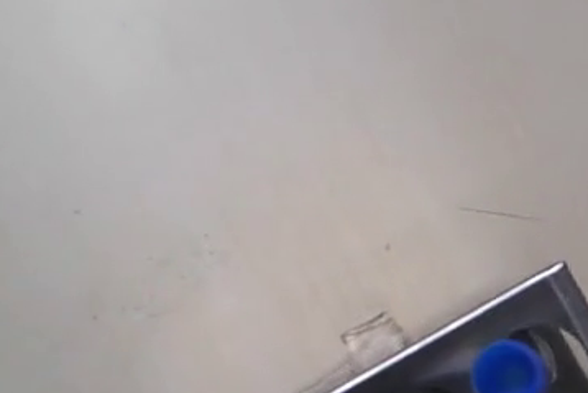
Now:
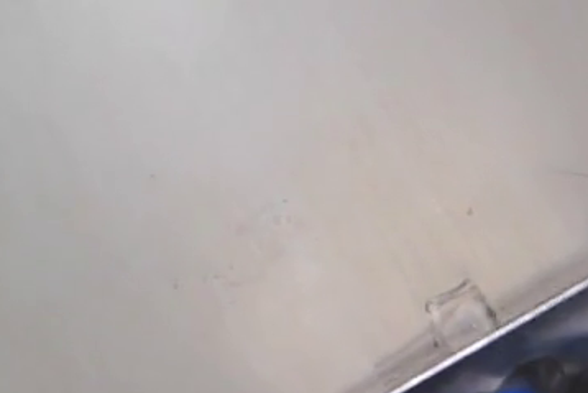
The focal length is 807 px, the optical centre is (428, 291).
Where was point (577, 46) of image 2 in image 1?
[490, 89]
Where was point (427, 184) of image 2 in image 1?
[346, 219]
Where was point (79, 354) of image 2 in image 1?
out of view
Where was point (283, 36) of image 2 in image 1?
[206, 75]
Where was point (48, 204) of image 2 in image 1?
out of view
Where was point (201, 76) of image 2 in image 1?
[124, 112]
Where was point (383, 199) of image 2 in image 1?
[302, 233]
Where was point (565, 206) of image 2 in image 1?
[479, 241]
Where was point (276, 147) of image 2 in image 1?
[198, 181]
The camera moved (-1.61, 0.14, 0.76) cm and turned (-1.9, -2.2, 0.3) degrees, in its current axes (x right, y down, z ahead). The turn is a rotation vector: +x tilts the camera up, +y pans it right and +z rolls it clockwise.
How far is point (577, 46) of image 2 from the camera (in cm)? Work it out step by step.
Same point in image 1: (490, 89)
Lens distortion: small
Without the rotation = (490, 89) rotated by (1.9, 2.2, -0.3) degrees = (521, 59)
Parallax in x = 521 - 577 = -56 px
Pixels from centre = 521 - 428 = 93 px
Depth = (focal length * move right - pixels from centre * move ahead) / parallax = (807 * (-1.61) - 93 * 0.76) / (-56) = (-1299.27 - 70.68) / (-56) = -1369.95 / (-56) = 24.5 cm
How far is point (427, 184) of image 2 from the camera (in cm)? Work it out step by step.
Same point in image 1: (346, 219)
Lens distortion: small
Without the rotation = (346, 219) rotated by (1.9, 2.2, -0.3) degrees = (377, 193)
Parallax in x = 377 - 427 = -50 px
Pixels from centre = 377 - 428 = -51 px
Depth = (focal length * move right - pixels from centre * move ahead) / parallax = (807 * (-1.61) - (-51) * 0.76) / (-50) = (-1299.27 - (-38.76)) / (-50) = -1260.51 / (-50) = 25.2 cm
